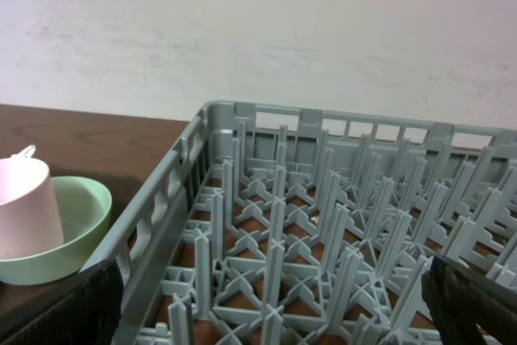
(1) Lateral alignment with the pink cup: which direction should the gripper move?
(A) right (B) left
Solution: (B) left
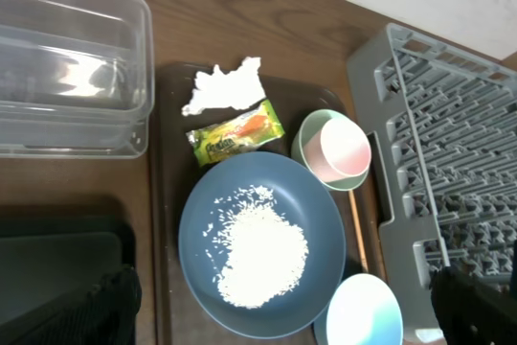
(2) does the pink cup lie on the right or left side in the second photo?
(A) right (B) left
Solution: (A) right
